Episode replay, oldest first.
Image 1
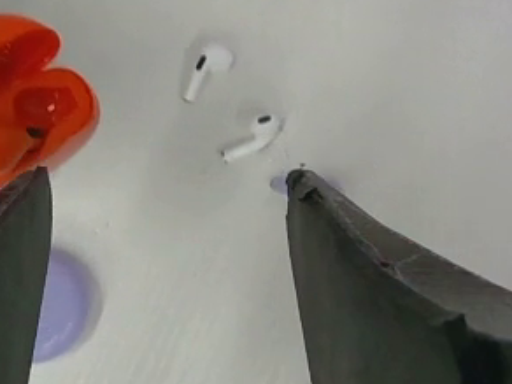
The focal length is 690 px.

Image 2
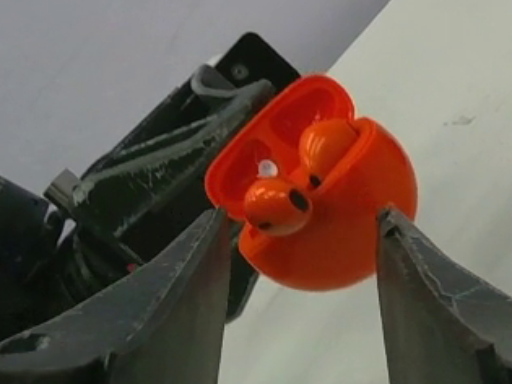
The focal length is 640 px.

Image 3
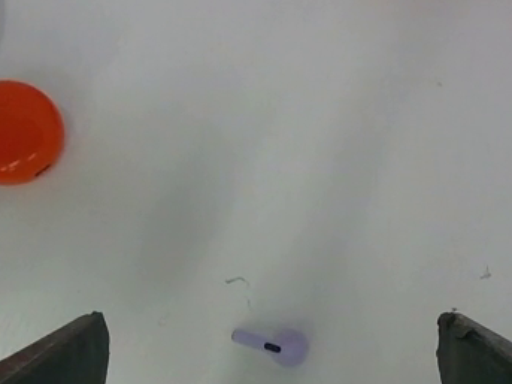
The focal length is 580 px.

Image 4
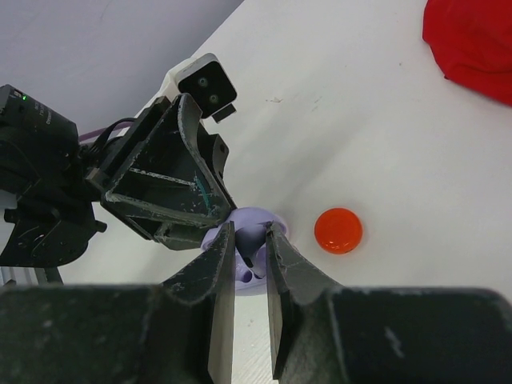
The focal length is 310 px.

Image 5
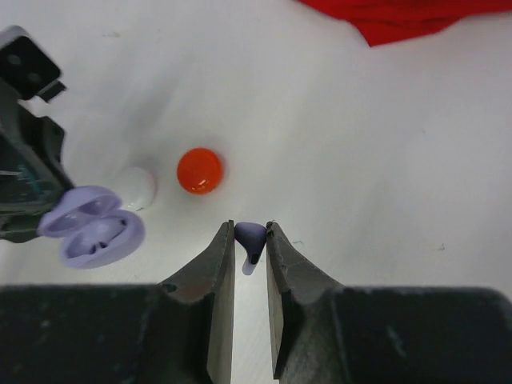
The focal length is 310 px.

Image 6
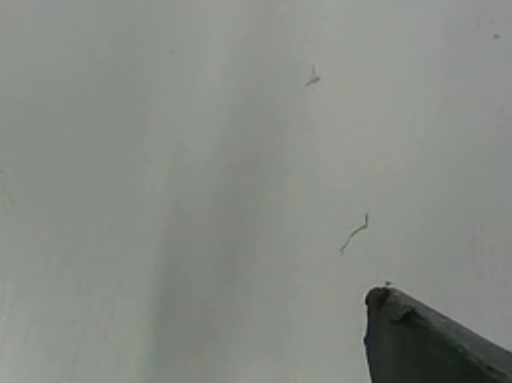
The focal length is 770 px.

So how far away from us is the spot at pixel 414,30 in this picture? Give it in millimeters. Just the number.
296
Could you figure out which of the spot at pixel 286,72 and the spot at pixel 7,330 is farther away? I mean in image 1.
spot at pixel 286,72
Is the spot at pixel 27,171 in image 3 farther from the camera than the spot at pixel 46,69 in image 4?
No
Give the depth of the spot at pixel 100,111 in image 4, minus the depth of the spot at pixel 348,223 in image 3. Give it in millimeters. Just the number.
340
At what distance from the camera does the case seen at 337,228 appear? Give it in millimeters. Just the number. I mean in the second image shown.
153
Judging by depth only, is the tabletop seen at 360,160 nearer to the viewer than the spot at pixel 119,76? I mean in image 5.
Yes
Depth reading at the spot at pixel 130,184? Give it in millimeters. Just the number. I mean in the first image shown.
322
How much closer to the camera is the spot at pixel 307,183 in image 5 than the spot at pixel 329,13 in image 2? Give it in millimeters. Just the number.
438
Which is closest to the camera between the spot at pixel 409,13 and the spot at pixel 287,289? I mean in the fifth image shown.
spot at pixel 287,289
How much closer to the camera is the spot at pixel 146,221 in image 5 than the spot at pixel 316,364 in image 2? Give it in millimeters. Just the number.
73
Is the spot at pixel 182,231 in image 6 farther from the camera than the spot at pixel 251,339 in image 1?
No
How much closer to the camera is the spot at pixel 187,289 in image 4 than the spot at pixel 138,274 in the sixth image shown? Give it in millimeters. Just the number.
199
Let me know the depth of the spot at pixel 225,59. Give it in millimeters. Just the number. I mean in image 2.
311
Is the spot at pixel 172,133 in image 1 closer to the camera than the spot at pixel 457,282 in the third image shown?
No
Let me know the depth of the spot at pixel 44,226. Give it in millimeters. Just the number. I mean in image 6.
269
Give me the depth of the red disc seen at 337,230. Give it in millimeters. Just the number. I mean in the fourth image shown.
317
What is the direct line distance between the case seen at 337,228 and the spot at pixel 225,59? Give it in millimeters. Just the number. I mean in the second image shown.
178
